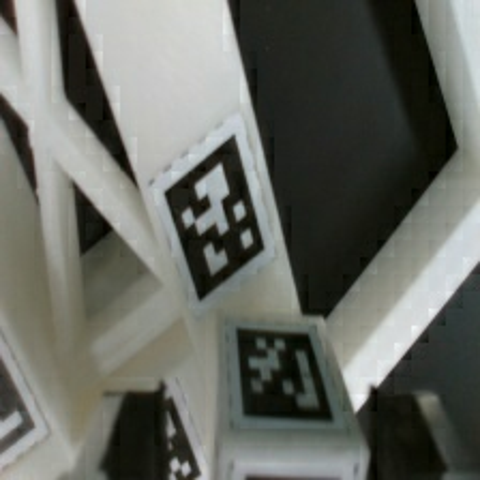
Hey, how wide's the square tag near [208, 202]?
2.4 cm.
